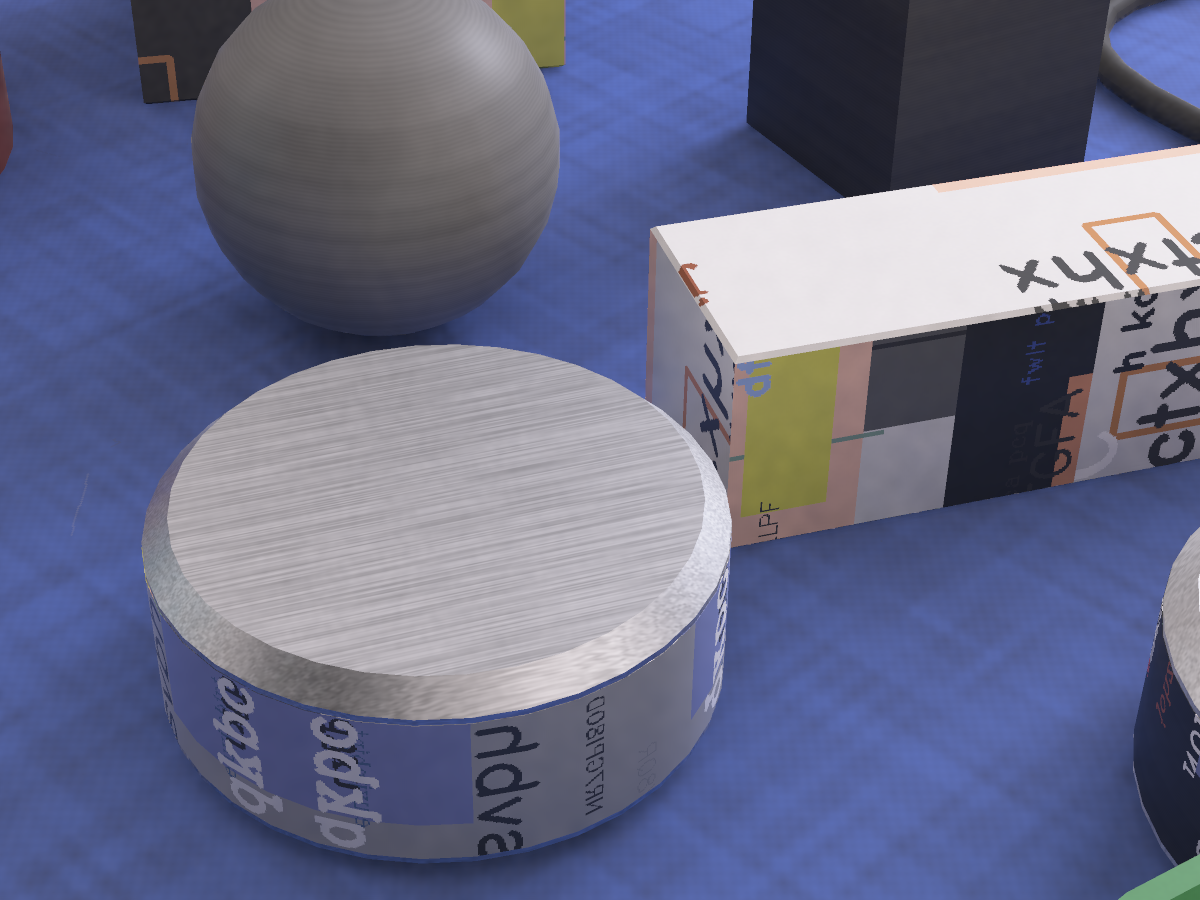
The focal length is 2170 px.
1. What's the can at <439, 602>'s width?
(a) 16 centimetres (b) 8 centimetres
b
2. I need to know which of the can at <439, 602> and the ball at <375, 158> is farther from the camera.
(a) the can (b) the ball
b
